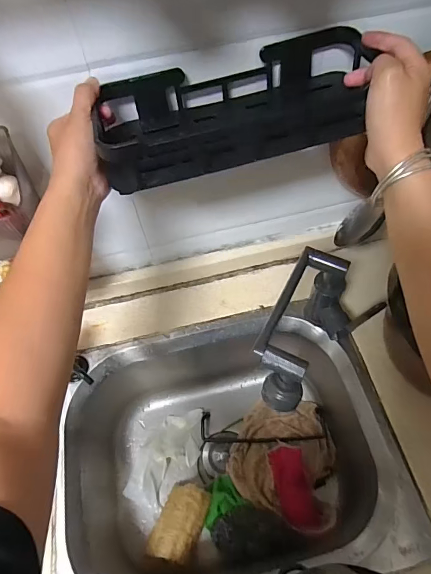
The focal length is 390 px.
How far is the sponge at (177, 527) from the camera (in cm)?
67.7
